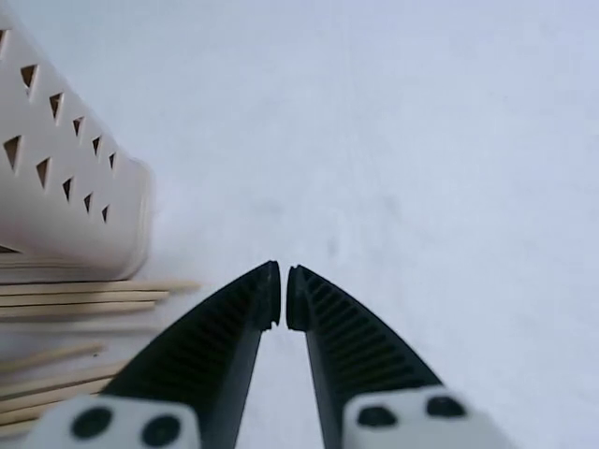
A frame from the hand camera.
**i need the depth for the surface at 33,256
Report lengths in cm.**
approx. 19.0 cm

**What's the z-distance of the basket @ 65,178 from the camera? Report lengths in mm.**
approx. 163 mm

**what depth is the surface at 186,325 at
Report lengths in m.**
approx. 0.104 m

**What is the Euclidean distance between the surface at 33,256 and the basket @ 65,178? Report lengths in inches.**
approx. 2.0 in

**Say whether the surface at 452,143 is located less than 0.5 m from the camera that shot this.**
yes

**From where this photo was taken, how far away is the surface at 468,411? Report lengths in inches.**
approx. 3.0 in

